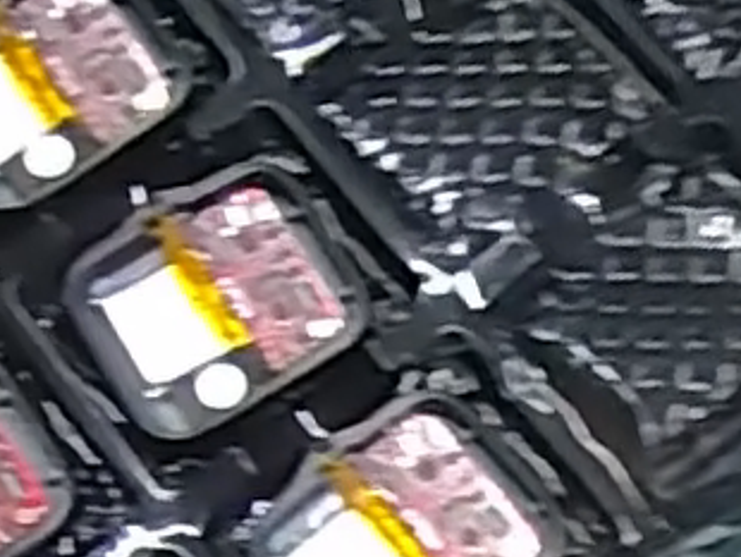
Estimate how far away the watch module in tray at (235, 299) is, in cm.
24.0
